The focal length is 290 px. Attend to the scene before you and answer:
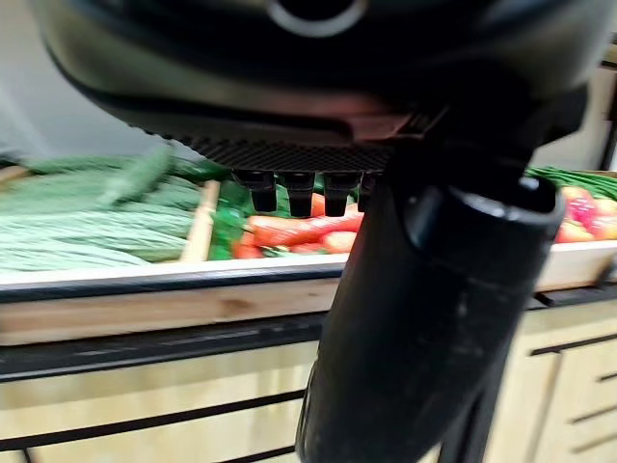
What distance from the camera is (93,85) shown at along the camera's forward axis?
52mm

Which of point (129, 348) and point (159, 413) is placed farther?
point (159, 413)

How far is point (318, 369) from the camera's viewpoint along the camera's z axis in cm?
8.1

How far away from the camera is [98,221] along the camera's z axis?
385 millimetres

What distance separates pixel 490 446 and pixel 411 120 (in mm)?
676

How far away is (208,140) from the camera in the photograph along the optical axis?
0.228 feet

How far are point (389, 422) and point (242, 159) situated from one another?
3.05 inches

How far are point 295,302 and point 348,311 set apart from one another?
0.919 feet

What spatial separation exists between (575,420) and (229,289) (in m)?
0.737

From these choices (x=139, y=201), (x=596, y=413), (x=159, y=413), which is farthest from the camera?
(x=596, y=413)

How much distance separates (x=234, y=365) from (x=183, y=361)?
5.7 centimetres

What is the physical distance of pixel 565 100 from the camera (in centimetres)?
5.1

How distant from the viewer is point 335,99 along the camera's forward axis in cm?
5.2

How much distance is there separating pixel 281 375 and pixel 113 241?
0.878ft

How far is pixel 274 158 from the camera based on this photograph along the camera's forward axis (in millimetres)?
81

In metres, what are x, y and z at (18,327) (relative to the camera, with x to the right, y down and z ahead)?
(-0.278, 0.076, 0.264)

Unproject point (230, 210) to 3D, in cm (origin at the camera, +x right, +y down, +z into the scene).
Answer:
(-15.2, -5.5, 48.0)

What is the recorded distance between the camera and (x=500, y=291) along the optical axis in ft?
0.176

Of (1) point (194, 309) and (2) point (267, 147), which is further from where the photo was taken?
(1) point (194, 309)

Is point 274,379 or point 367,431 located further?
point 274,379

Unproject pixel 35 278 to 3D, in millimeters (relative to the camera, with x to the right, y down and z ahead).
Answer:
(-253, 30, 256)

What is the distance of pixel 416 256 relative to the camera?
54 millimetres

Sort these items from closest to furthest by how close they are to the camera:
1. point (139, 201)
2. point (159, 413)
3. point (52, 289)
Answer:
point (52, 289)
point (159, 413)
point (139, 201)
